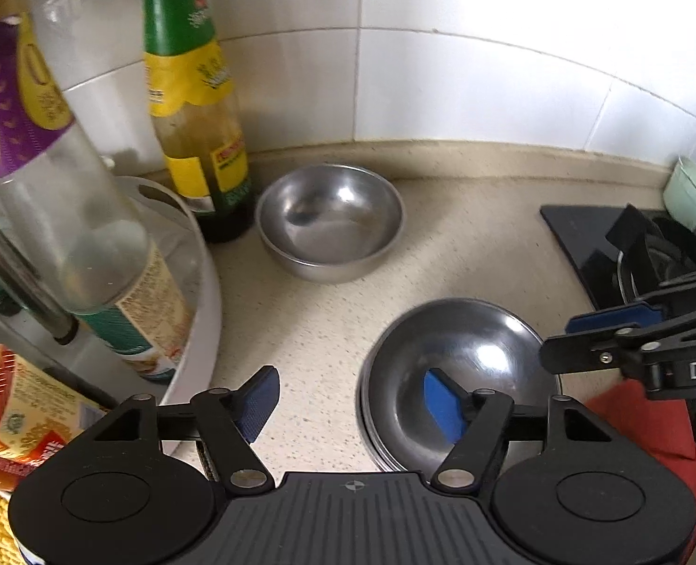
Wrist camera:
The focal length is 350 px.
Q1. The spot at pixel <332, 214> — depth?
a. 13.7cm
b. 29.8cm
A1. b. 29.8cm

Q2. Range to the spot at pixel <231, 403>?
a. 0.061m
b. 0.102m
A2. b. 0.102m

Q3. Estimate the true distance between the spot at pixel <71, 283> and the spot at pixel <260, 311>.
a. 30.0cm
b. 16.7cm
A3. b. 16.7cm

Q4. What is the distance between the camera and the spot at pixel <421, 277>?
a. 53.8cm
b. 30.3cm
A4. b. 30.3cm

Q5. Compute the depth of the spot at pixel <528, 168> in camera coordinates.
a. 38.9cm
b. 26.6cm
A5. a. 38.9cm

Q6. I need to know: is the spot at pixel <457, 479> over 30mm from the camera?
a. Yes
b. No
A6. a. Yes

